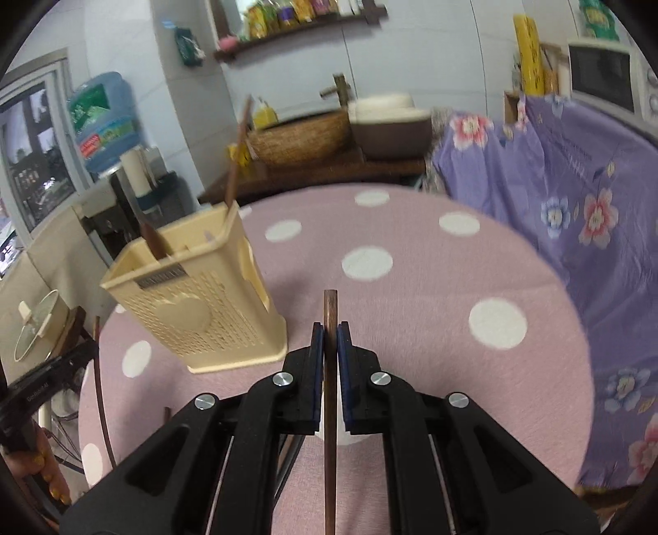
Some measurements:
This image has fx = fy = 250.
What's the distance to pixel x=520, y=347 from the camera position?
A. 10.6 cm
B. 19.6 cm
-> B. 19.6 cm
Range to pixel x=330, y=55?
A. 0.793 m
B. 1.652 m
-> A. 0.793 m
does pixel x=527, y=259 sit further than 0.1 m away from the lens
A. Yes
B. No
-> A. Yes
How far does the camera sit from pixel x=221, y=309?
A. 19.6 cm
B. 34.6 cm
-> A. 19.6 cm
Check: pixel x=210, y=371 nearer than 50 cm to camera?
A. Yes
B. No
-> A. Yes
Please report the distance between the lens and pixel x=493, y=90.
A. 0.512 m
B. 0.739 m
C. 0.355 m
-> B. 0.739 m
